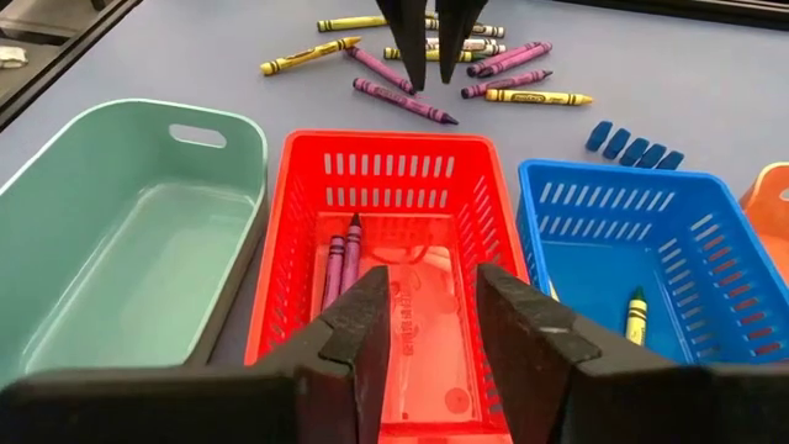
Q: If you start at the yellow crayon @ <636, 313> and move toward the blue tray @ <690, 234> in the picture, do you go down or up?
A: up
Q: With the gripper held still, toward which side of the image should the blue tray @ <690, 234> be moved to come in line with it?
A: left
Q: Hey, are your fingertips off to the left of the yellow crayon @ <636, 313>?
A: Yes
Q: Pick the one farther from the gripper's fingertips: the red tray @ <393, 247> or the teal tray @ <74, 185>?
A: teal tray
